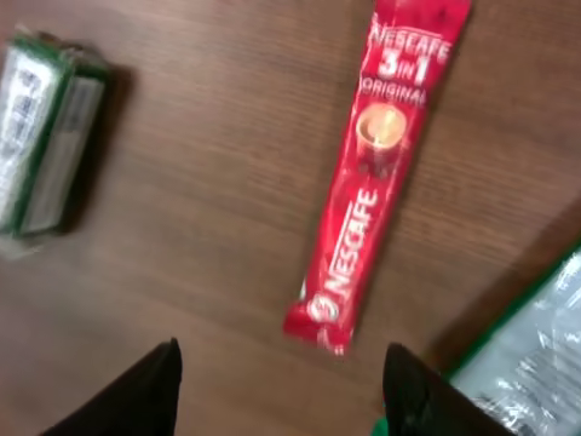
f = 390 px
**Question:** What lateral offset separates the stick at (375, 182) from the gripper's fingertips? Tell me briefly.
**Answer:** Just about 0.038 m to the right.

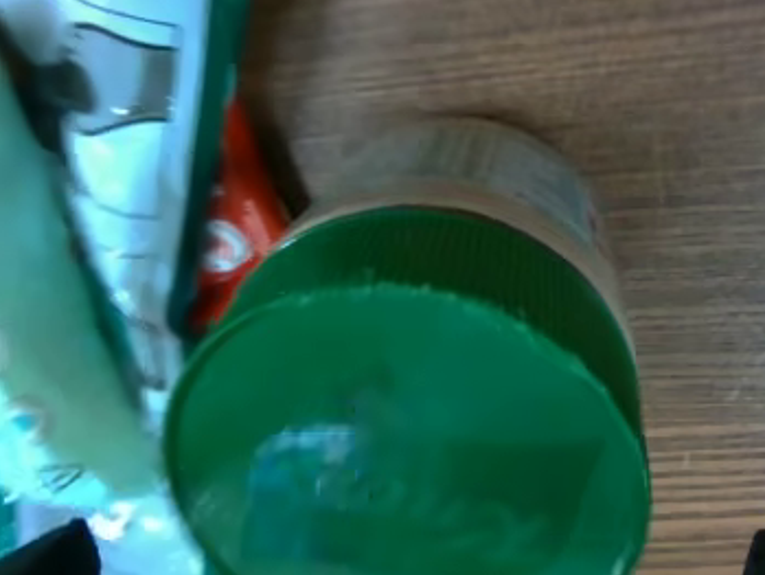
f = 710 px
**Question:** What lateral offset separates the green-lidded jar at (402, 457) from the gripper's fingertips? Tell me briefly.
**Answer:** Just about 0.002 m to the left.

